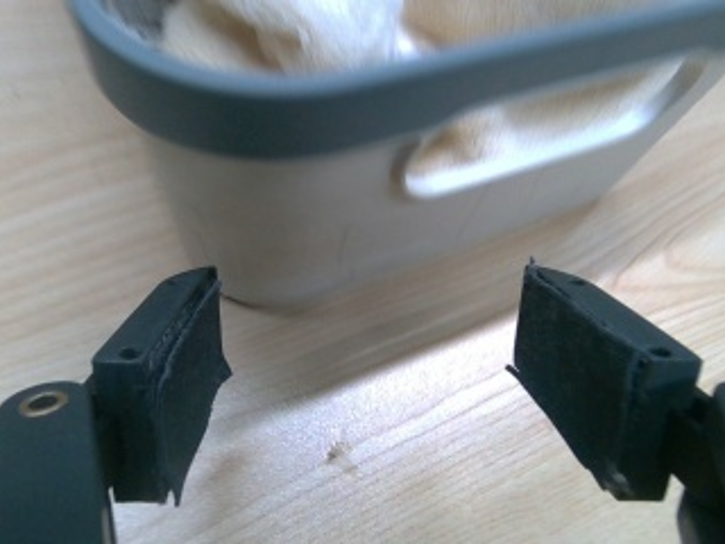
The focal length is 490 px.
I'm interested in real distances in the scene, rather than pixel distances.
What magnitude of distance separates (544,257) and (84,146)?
0.183 metres

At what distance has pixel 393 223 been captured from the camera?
5.27 inches

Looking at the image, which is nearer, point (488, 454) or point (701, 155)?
point (488, 454)

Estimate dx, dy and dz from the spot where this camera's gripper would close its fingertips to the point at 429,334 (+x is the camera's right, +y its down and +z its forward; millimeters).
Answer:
(22, 13, 52)

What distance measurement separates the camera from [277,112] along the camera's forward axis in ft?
0.259

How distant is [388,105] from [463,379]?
3.95 inches

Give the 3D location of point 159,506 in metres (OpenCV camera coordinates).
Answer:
(-0.054, 0.062, 0.126)

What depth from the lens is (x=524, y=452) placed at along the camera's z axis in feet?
0.491

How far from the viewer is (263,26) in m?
0.118

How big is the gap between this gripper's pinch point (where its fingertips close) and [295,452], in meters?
0.054

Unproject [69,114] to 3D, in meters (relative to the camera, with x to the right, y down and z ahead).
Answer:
(-0.121, -0.065, 0.192)

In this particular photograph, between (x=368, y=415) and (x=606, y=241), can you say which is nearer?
(x=368, y=415)

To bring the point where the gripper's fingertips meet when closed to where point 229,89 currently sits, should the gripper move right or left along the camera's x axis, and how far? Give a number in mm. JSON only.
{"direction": "left", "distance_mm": 20}

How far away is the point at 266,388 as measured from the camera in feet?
0.480

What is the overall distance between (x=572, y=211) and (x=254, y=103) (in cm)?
16.4

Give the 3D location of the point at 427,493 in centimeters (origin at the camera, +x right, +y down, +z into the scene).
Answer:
(1.8, 6.2, 13.9)

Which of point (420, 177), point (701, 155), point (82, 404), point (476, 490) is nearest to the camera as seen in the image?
point (82, 404)

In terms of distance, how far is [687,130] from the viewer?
251mm

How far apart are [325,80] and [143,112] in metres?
0.033

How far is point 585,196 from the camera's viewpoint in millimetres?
192

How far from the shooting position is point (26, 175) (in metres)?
0.172

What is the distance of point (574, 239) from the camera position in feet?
0.652

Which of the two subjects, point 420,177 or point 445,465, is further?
point 445,465

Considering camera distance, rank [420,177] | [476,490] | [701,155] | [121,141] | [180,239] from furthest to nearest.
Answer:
[701,155]
[121,141]
[180,239]
[476,490]
[420,177]

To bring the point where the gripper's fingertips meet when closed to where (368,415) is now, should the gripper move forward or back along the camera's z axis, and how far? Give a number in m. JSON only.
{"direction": "forward", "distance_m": 0.033}

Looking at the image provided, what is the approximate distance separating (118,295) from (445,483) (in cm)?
11.6
